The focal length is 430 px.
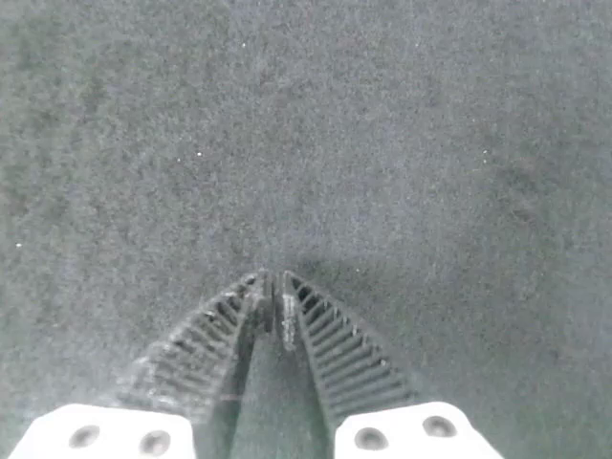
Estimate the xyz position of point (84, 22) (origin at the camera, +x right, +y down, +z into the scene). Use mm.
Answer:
(-69, -64, 140)

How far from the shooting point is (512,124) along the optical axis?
0.492ft

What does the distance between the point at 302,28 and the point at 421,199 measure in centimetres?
7.0

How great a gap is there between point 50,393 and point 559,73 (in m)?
0.196

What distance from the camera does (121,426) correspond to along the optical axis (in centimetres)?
7.3

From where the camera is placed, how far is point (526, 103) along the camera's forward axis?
0.151m

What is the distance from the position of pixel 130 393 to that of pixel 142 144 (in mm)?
81

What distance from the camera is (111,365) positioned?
13.0cm

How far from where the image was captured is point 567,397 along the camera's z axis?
146 millimetres

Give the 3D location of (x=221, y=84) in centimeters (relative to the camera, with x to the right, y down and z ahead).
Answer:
(-2.6, -4.5, 14.2)

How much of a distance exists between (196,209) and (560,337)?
129mm

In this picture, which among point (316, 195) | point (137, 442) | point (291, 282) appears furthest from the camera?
point (316, 195)

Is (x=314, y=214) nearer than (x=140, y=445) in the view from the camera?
No

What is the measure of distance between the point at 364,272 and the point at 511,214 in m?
0.054

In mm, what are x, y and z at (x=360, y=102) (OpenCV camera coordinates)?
(20, -40, 146)

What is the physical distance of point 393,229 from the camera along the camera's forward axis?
0.472 ft

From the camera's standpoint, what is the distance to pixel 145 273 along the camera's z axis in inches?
5.25

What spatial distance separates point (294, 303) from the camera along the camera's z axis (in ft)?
0.373

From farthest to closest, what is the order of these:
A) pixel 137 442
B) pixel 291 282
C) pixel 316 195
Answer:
pixel 316 195 > pixel 291 282 > pixel 137 442

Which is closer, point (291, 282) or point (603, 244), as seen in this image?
point (291, 282)

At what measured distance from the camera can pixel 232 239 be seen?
138 mm

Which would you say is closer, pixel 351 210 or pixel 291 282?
pixel 291 282

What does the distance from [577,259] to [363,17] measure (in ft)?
0.362
